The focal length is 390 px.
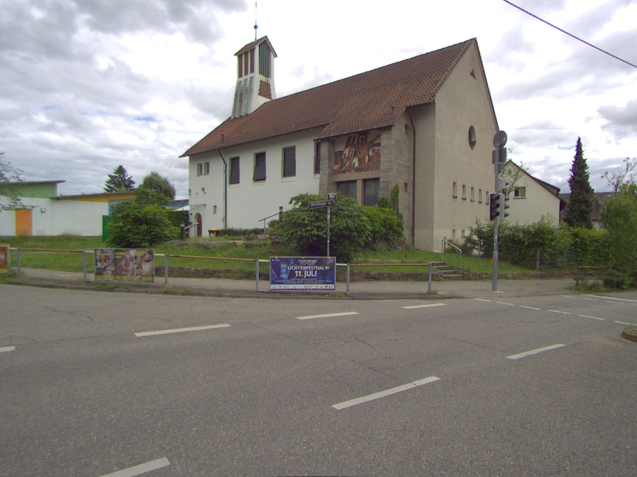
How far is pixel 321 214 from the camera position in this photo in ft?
43.7

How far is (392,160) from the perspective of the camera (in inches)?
859

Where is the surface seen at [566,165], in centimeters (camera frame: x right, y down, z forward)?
(3533, -1005, 5613)

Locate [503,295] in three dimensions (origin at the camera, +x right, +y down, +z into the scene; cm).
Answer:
(560, 165, 1188)

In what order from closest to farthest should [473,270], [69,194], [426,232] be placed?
[473,270] → [426,232] → [69,194]

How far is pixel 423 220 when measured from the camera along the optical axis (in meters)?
22.6

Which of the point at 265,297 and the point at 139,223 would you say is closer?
the point at 265,297

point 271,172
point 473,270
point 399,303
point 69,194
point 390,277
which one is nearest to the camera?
point 399,303

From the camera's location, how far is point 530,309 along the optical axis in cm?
952

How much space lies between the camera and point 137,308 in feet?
26.2

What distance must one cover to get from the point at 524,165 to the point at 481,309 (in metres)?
38.2

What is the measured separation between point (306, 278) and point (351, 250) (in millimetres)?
4414

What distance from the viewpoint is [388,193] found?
21458 mm

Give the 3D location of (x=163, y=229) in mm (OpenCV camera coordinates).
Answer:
(-6729, -384, 16923)

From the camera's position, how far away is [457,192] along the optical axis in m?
25.3

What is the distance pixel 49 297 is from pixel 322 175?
1740 cm

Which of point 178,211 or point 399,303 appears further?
point 178,211

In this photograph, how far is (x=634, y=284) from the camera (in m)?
16.5

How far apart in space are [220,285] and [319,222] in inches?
159

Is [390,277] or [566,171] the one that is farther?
[566,171]

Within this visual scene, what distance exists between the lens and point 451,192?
2479 centimetres

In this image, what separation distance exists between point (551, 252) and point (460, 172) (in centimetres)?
810

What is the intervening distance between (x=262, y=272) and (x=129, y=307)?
5.35m
